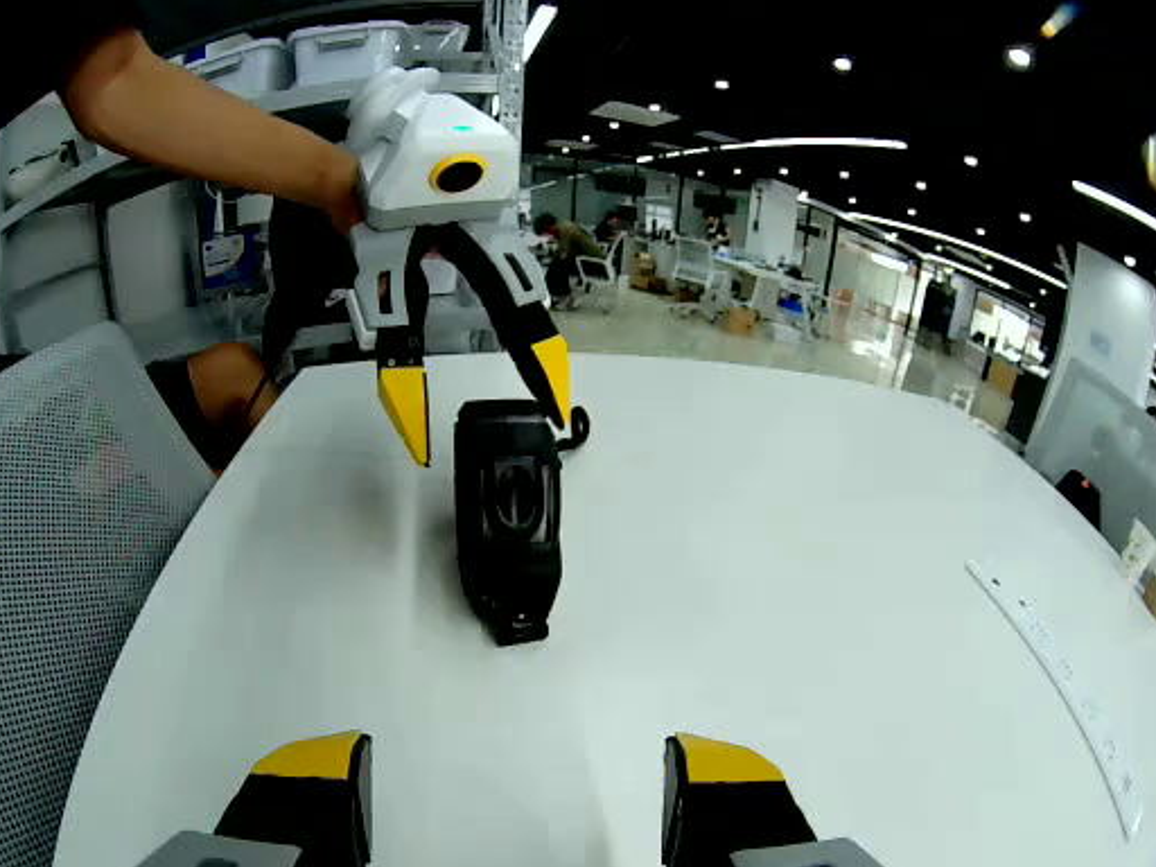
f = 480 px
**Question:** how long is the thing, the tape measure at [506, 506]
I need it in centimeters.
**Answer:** 11 cm.

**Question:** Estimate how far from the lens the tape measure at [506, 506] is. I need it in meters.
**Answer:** 0.21 m.

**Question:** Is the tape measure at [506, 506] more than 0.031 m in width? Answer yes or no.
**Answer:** Yes.

